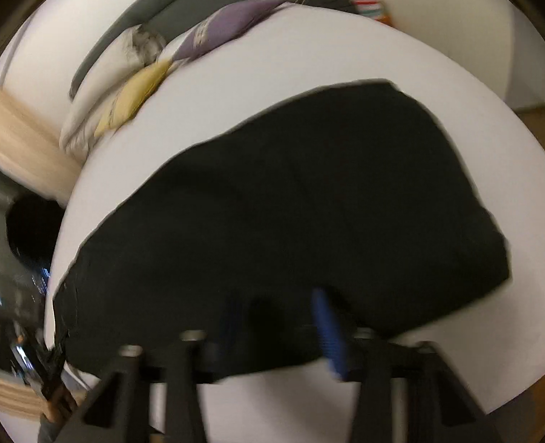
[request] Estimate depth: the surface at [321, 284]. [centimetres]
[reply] 12.7 cm
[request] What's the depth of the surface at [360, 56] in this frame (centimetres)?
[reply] 23.5 cm
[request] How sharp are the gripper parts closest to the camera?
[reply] Blurry and out of focus.
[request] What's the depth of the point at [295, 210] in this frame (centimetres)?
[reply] 15.0 cm
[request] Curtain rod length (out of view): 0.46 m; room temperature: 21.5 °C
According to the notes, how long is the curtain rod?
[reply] The curtain rod is 0.46 m long.
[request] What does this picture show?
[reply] A dark piece of fabric lies spread out on a pale surface, with blurry dark gripper parts along the bottom edge and cushion-like items at the upper left.
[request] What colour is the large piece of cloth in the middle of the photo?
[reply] The cloth is black or very dark.
